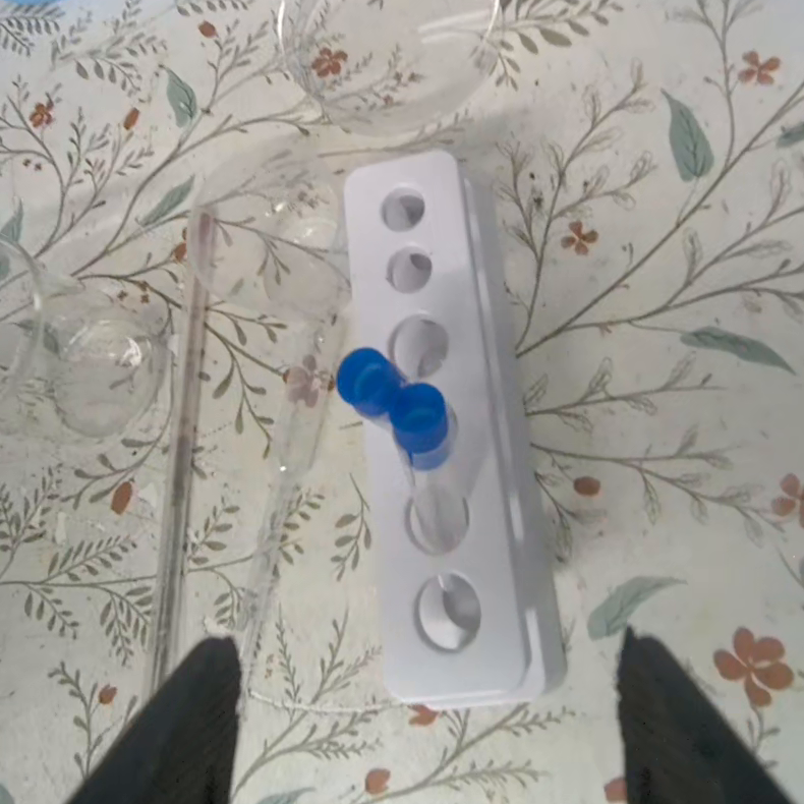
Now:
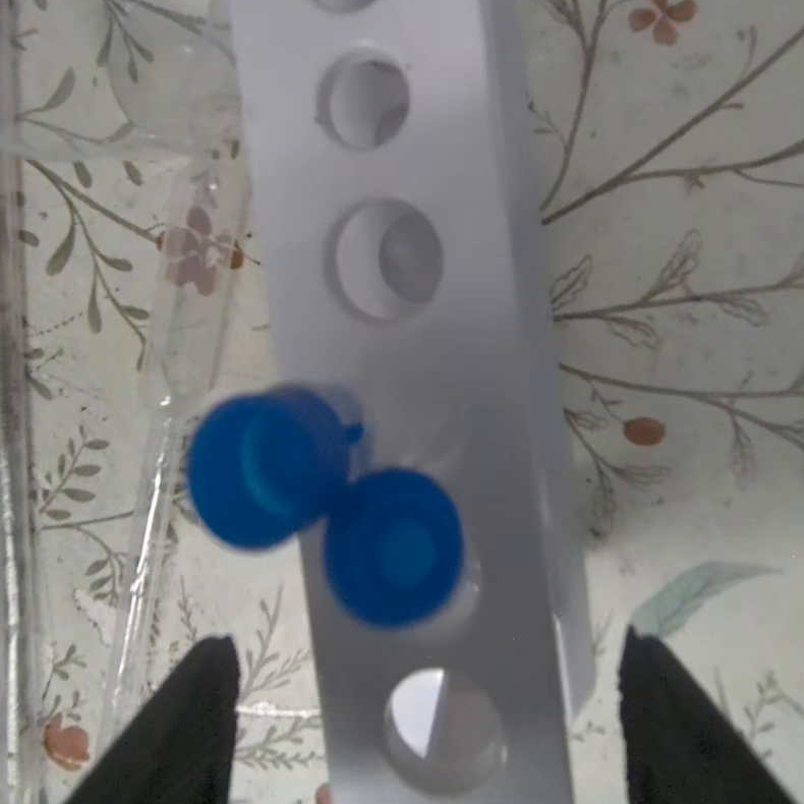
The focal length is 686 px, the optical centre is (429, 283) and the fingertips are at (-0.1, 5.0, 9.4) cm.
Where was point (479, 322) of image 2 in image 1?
[470, 383]
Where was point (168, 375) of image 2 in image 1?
[283, 460]
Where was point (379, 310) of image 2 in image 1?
[416, 375]
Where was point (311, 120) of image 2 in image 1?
[384, 279]
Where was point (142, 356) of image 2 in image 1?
[267, 448]
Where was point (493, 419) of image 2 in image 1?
[483, 445]
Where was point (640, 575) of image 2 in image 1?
[591, 588]
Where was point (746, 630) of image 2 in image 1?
[667, 628]
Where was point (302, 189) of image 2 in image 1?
[378, 314]
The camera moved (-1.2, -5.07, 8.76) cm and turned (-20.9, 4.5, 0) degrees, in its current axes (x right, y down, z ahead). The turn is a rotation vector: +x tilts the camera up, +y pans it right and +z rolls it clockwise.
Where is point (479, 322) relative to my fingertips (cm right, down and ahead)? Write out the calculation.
In image 1: (470, 383)
Lens distortion: small
With the camera's turn undone = (470, 383) rotated by (20.9, -4.5, 0) degrees = (416, 129)
Parallax in y = 129 - 322 = -193 px
Pixels from centre = 129 - 283 = -154 px
Depth = (focal length * move down - pixels from centre * move ahead) / parallax = (686 * (-5.07) - (-154) * 8.76) / (-193) = (-3478.02 - (-1349.04)) / (-193) = -2128.98 / (-193) = 11.0 cm
Right of the camera = (x - centre x) * depth / focal length = (479 - 429) * 11.0 / 686 = 0.8 cm
Down from the camera = (y - centre y) * depth / focal length = (322 - 283) * 11.0 / 686 = 0.6 cm
From the fingertips = (right, down, depth) - fingertips = (0.8, 0.6, 11.0) - (-0.1, 5.0, 9.4) = (0.9, -4.4, 1.6) cm
Would the fingertips close on that exact spot? no
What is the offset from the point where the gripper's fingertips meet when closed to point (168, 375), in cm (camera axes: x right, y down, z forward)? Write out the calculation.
In image 1: (283, 460)
Lens distortion: small
With the camera's turn undone = (283, 460) rotated by (20.9, -4.5, 0) degrees = (230, 206)
Parallax in y = 206 - 375 = -169 px
Pixels from centre = 206 - 283 = -77 px
Depth = (focal length * move down - pixels from centre * move ahead) / parallax = (686 * (-5.07) - (-77) * 8.76) / (-169) = (-3478.02 - (-674.52)) / (-169) = -2803.5 / (-169) = 16.6 cm
Right of the camera = (x - centre x) * depth / focal length = (168 - 429) * 16.6 / 686 = -6.3 cm
Down from the camera = (y - centre y) * depth / focal length = (375 - 283) * 16.6 / 686 = 2.2 cm
From the fingertips = (right, down, depth) - fingertips = (-6.3, 2.2, 16.6) - (-0.1, 5.0, 9.4) = (-6.2, -2.8, 7.2) cm
Would the fingertips close on that exact spot? no
